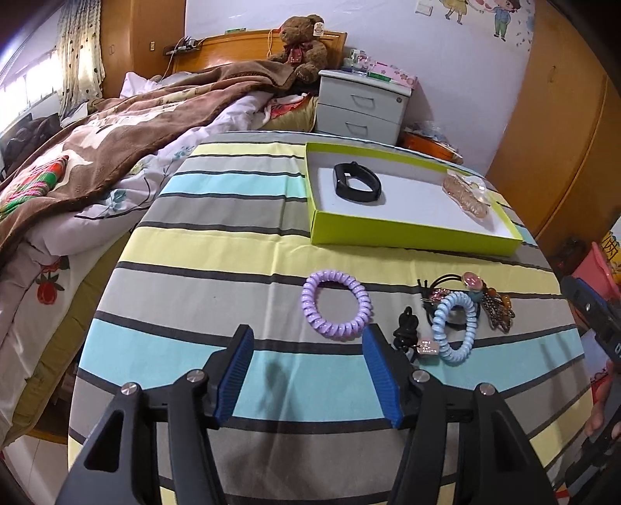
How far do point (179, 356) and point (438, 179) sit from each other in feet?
1.273

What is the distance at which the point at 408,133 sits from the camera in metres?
1.054

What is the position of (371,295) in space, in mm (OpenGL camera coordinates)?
(50, -21, -180)

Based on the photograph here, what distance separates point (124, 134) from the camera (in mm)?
444

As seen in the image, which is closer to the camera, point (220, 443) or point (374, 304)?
point (220, 443)

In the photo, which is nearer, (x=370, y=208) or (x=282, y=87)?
(x=370, y=208)

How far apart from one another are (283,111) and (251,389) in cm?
98.9

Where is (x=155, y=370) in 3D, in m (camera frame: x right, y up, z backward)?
(-0.099, -0.067, -0.122)

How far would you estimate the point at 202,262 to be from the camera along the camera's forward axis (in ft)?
0.595

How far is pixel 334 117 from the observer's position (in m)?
0.921

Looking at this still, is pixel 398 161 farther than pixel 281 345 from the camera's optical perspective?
Yes

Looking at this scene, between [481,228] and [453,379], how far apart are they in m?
0.228

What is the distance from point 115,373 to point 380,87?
1119 mm

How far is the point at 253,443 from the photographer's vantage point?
106 millimetres

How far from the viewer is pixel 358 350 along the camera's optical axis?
15.0 centimetres

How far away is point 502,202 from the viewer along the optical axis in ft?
1.112

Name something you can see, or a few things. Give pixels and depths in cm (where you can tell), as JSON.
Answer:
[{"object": "clear pink hair clip", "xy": [466, 196]}, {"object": "brown blanket", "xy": [117, 148]}, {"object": "green-edged white tray", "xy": [411, 235], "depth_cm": 19.9}, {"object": "blue coil hair tie", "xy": [455, 326]}, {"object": "purple coil hair tie", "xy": [336, 305]}, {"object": "black wristband", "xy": [356, 187]}]

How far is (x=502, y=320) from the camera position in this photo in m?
0.170
